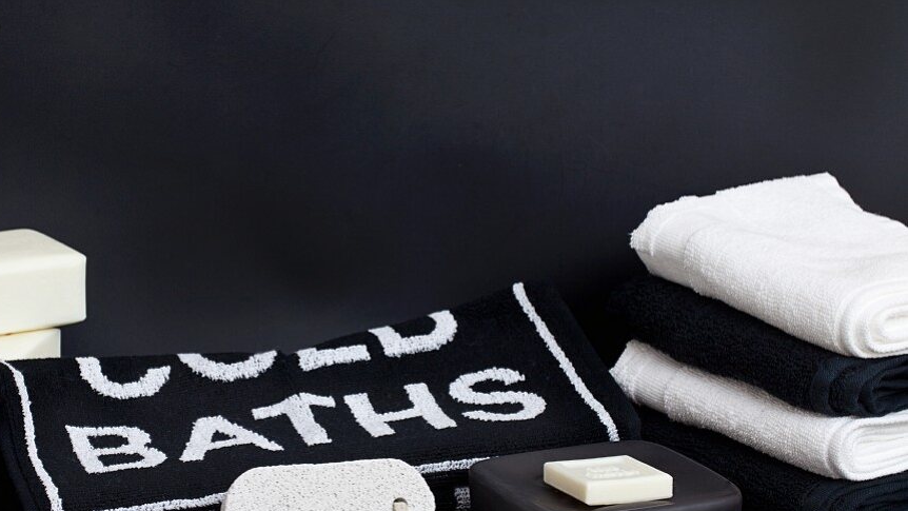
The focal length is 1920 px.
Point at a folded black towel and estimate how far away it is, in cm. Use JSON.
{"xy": [283, 414], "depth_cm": 100.2}
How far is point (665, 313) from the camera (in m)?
1.007
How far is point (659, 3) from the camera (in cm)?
112.2
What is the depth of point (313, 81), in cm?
112.9
